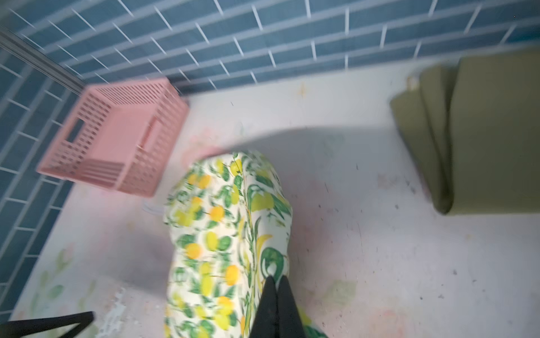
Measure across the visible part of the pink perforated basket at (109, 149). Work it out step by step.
Actual size ≈ 28.3 cm
Edge pixels: (94, 184), (137, 81)
Apparent size = √((137 − 94)² + (184 − 81)²) = 112 px
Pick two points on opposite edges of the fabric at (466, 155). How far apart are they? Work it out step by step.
Actual size ≈ 19.7 cm
Edge pixels: (464, 57), (468, 213)
Apparent size = √((468 − 464)² + (213 − 57)²) = 156 px
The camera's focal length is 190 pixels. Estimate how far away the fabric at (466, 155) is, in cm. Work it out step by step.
Distance from the camera = focal length × actual size / apparent size = 190 × 19.7 / 156 = 24.0 cm
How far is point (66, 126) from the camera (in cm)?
51.5
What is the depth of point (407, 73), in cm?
33.9
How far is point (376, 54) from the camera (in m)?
0.378
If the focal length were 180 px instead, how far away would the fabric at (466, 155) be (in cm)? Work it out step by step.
Distance from the camera = focal length × actual size / apparent size = 180 × 19.7 / 156 = 22.7 cm
